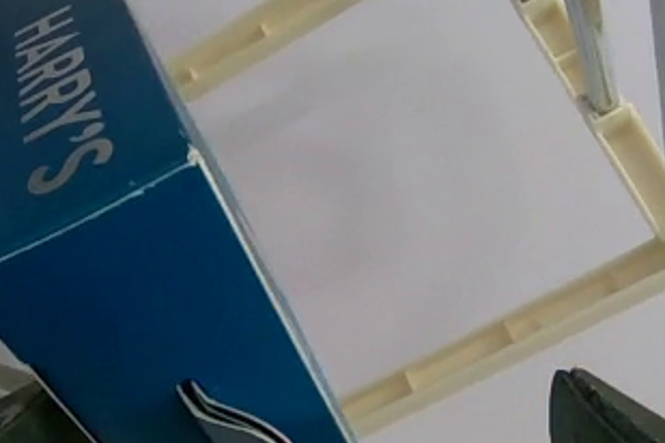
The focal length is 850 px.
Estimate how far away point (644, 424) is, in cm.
11.1
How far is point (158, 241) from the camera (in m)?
0.102
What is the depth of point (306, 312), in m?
0.483
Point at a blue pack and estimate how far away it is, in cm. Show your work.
Position in the image: (108, 263)
Edges: (28, 363), (250, 244)
Apparent size = √((250 − 28)² + (363 − 244)²) = 252 px
Real size ≈ 3.2 cm
Depth = focal length × real size ÷ apparent size = 850 × 3.2 ÷ 252 = 10.8 cm
